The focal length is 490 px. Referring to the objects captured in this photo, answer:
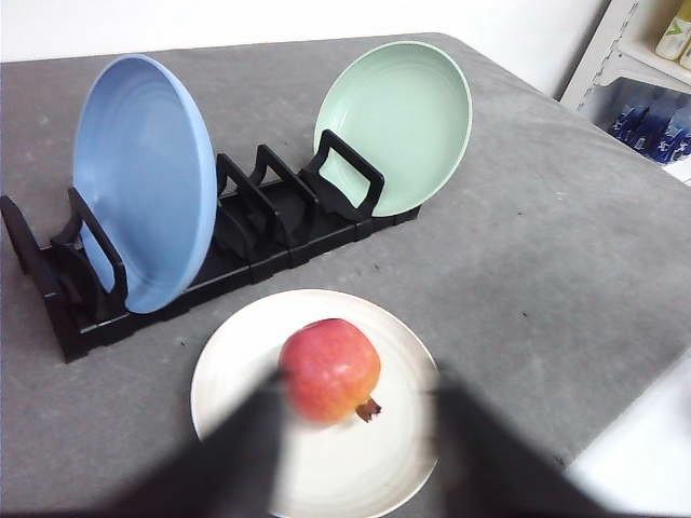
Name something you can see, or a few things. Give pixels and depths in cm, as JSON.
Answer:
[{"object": "white plate", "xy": [232, 373], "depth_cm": 39.7}, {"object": "blue plate", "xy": [139, 179], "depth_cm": 42.6}]

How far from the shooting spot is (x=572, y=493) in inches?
2.82

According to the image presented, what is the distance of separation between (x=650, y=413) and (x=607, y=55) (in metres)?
1.357

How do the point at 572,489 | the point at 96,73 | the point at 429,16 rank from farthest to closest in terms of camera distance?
the point at 429,16 > the point at 96,73 > the point at 572,489

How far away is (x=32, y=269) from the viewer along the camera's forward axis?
13.73 inches

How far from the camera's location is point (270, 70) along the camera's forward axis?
2.669 feet

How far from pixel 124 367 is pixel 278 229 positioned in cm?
17.6

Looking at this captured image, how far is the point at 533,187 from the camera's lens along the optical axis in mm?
733

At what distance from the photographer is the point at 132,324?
409 millimetres

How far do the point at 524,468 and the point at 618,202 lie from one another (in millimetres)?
781

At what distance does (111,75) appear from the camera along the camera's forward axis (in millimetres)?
404

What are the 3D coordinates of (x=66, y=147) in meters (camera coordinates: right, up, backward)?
(-0.336, 0.127, -0.566)

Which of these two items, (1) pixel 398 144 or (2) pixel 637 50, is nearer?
(1) pixel 398 144

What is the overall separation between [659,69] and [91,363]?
5.359 ft

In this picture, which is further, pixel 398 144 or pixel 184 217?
pixel 398 144

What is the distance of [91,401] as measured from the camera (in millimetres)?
368

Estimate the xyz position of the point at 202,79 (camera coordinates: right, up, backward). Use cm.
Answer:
(-23.6, 27.0, -74.3)

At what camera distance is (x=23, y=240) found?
0.363 metres
